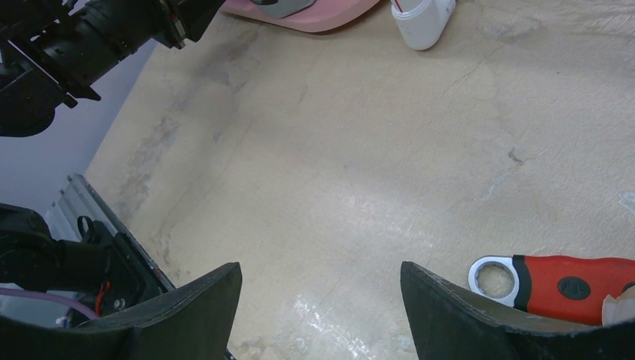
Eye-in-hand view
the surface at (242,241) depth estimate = 34.2 centimetres.
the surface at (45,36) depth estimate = 30.6 centimetres.
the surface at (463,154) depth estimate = 24.8 centimetres.
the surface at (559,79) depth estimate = 22.8 centimetres.
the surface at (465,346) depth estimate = 8.1 centimetres.
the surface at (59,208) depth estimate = 62.1 centimetres.
